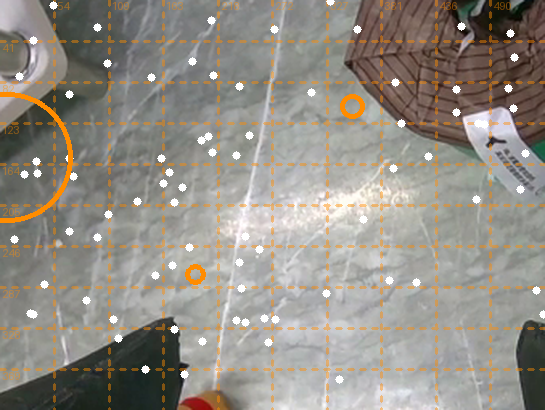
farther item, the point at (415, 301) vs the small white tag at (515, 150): the point at (415, 301)
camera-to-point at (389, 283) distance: 0.363 metres
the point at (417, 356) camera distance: 0.354 metres
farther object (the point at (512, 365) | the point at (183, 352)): the point at (183, 352)
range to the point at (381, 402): 0.362 metres
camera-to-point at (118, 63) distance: 0.452 metres
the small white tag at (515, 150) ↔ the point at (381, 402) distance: 0.190 metres
